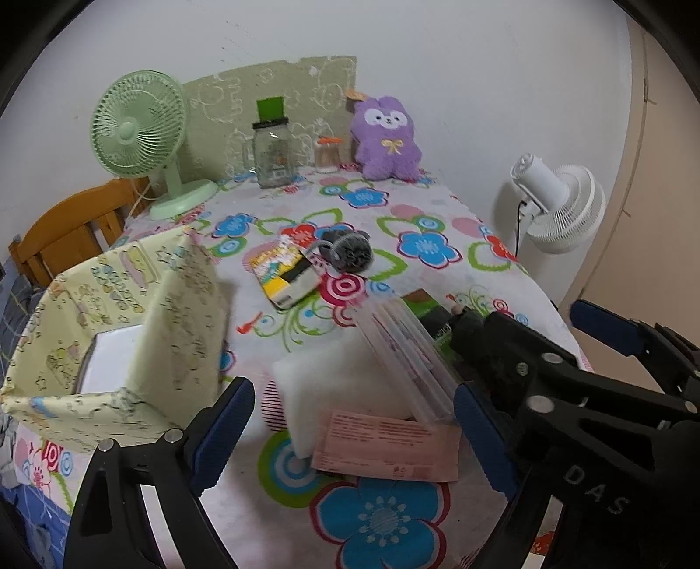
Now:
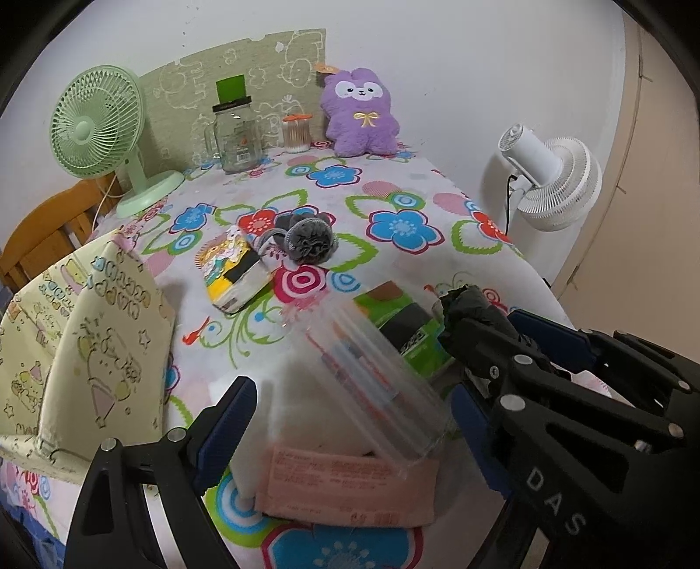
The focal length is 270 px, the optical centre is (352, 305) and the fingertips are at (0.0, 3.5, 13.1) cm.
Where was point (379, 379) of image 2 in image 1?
[421, 354]
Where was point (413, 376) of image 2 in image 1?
[442, 357]
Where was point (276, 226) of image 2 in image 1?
[320, 239]
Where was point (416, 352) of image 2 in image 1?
[444, 341]
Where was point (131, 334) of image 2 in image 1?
[200, 316]
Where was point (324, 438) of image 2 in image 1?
[372, 404]
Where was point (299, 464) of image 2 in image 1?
[353, 424]
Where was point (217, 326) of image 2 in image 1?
[270, 320]
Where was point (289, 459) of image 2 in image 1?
[345, 420]
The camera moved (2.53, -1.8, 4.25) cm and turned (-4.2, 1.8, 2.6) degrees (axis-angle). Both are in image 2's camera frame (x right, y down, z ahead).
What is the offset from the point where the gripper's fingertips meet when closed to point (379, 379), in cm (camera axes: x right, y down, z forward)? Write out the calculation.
Same point in image 1: (421, 354)
Lens distortion: small
Corrected for the turn = (421, 354) rotated by (4.2, -1.8, -2.6) degrees = (413, 331)
Shift in y = 331 - 379 = -48 px
Pixels from centre = 331 - 305 = 26 px
Depth = (focal length · move down - pixels from centre · move ahead) / shift = (270 · (-1.8) - 26 · 4.25) / (-48) = (-486 - 110.5) / (-48) = -596.5 / (-48) = 12.4 cm
Right of the camera = (x - centre x) · depth / focal length = (379 - 352) · 12.4 / 270 = 1.2 cm
Down from the camera = (y - centre y) · depth / focal length = (379 - 305) · 12.4 / 270 = 3.4 cm
From the fingertips = (right, down, depth) - fingertips = (1.2, 3.4, 12.4) - (0.0, 3.5, 13.1) = (1.2, -0.1, -0.7) cm
Between the fingers? yes
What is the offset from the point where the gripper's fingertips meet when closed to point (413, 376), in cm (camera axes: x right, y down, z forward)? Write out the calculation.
Same point in image 1: (442, 357)
Lens distortion: small
Corrected for the turn = (442, 357) rotated by (4.2, -1.8, -2.6) degrees = (434, 332)
Shift in y = 332 - 376 = -44 px
Pixels from centre = 332 - 305 = 27 px
Depth = (focal length · move down - pixels from centre · move ahead) / shift = (270 · (-1.8) - 27 · 4.25) / (-44) = (-486 - 114.75) / (-44) = -600.75 / (-44) = 13.7 cm
Right of the camera = (x - centre x) · depth / focal length = (413 - 352) · 13.7 / 270 = 3.1 cm
Down from the camera = (y - centre y) · depth / focal length = (376 - 305) · 13.7 / 270 = 3.6 cm
From the fingertips = (right, down, depth) - fingertips = (3.1, 3.6, 13.7) - (0.0, 3.5, 13.1) = (3.1, 0.1, 0.6) cm
Between the fingers? maybe
